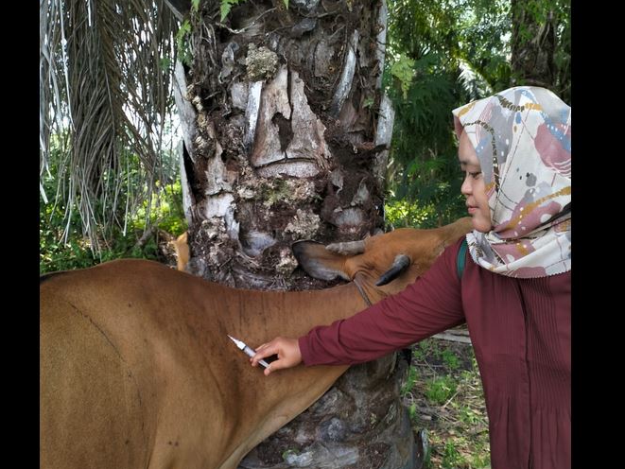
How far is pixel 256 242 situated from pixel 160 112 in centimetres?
153

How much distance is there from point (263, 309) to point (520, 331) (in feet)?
3.36

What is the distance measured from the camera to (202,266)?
8.37 ft

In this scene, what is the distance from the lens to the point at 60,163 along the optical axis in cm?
327

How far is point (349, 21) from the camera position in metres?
2.40

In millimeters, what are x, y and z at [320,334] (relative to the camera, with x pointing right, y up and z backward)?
(30, -397, -2194)

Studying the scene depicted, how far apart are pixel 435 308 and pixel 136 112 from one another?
233 cm

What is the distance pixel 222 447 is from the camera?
2.16m

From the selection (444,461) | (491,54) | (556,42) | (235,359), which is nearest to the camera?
(235,359)

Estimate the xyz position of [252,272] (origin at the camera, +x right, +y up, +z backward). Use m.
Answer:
(-0.27, -0.17, -2.46)

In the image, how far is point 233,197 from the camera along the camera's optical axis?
2398 millimetres

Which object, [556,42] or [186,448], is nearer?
[186,448]

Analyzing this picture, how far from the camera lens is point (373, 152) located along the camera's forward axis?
8.25 feet

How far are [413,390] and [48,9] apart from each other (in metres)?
3.62

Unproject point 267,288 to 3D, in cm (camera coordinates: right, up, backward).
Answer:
(-20, -24, -248)

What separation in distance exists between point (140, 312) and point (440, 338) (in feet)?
12.9

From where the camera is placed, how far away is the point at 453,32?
822cm

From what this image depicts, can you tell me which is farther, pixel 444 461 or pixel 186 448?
pixel 444 461

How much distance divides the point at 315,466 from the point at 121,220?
338 cm

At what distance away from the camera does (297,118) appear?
7.65 feet

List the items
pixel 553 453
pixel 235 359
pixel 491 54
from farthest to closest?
pixel 491 54 > pixel 235 359 > pixel 553 453

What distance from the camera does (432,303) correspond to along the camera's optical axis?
2.12m

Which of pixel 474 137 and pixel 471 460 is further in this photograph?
pixel 471 460
